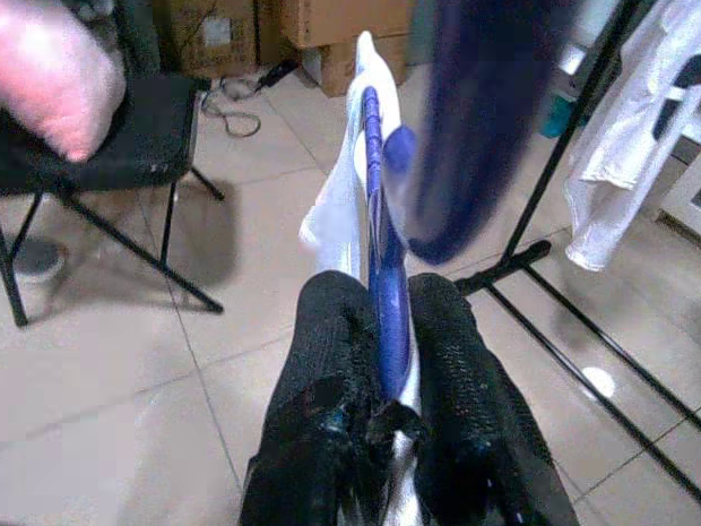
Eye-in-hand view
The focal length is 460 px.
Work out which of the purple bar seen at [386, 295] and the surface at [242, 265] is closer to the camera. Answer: It's the purple bar seen at [386, 295].
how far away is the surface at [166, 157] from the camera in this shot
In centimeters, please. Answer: Depth: 81.9 centimeters.
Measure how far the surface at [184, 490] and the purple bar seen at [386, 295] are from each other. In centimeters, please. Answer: Estimated: 86.9 centimeters.
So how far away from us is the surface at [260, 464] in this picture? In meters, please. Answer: About 0.060 meters from the camera.
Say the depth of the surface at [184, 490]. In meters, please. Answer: Roughly 0.793 meters from the viewpoint.
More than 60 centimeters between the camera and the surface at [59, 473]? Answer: yep
